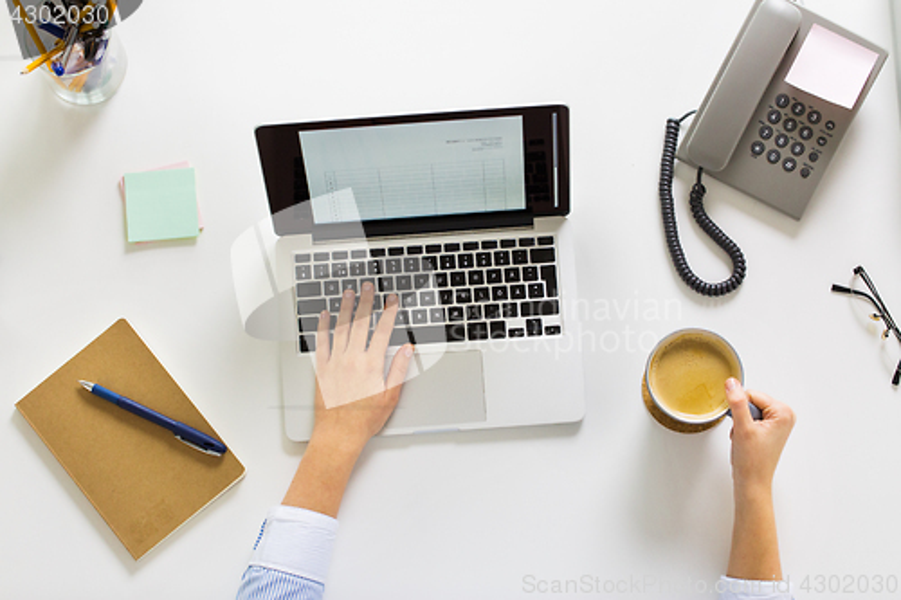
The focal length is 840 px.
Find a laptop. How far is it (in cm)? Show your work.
Pixel: (433, 256)
Opposite edges: (310, 123), (577, 418)
Apparent span = sqrt((577 - 310)**2 + (418 - 123)**2) = 398 px
Actual span ~ 40.0 cm
Distance from the camera = focal length * actual span / apparent span = 840 * 40.0 / 398 = 84.4 cm
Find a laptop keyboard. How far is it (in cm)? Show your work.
Pixel: (438, 289)
Opposite edges: (296, 287), (557, 289)
Apparent span = sqrt((557 - 296)**2 + (289 - 287)**2) = 261 px
Actual span ~ 26.4 cm
Distance from the camera = focal length * actual span / apparent span = 840 * 26.4 / 261 = 85.0 cm
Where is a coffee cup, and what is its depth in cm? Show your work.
Pixel: (691, 379)
Opposite edges: (667, 427), (712, 332)
Apparent span = sqrt((712 - 667)**2 + (427 - 332)**2) = 105 px
Actual span ~ 10.3 cm
Distance from the camera = focal length * actual span / apparent span = 840 * 10.3 / 105 = 82.4 cm
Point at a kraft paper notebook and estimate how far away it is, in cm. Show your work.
Pixel: (127, 440)
Opposite edges: (71, 361), (184, 521)
Apparent span = sqrt((184 - 71)**2 + (521 - 361)**2) = 196 px
Actual span ~ 20.2 cm
Distance from the camera = focal length * actual span / apparent span = 840 * 20.2 / 196 = 86.6 cm
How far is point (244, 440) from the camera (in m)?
0.87
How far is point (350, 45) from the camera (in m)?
0.90
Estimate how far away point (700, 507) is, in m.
0.86
